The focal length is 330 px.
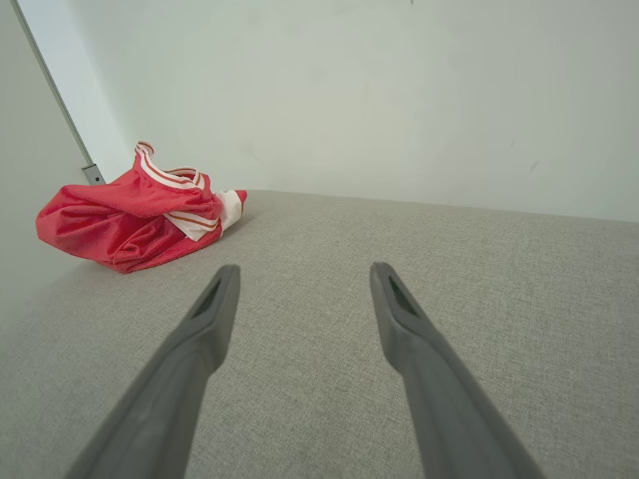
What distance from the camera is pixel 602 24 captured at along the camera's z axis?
403 millimetres

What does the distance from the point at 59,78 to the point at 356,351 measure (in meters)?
1.211

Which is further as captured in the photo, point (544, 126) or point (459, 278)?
point (544, 126)

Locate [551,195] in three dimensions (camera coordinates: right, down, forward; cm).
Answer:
(36.0, -6.9, 50.8)

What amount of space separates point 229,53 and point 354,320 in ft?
2.292

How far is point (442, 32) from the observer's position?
50.2 cm

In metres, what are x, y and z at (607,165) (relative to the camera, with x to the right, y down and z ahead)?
(0.404, -0.103, 0.456)

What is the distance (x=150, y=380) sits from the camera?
0.067 m

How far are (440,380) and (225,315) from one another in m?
0.059

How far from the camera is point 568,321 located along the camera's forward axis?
0.692 ft

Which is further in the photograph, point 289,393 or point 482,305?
point 482,305

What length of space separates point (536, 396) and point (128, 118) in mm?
1215

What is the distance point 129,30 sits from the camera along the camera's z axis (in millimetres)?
860

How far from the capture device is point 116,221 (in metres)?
0.389

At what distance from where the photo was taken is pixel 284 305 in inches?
10.95

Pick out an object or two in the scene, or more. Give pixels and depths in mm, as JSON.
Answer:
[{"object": "garment", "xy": [136, 219], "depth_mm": 403}]

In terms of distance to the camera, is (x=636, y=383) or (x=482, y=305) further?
(x=482, y=305)

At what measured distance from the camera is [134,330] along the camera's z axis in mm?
299
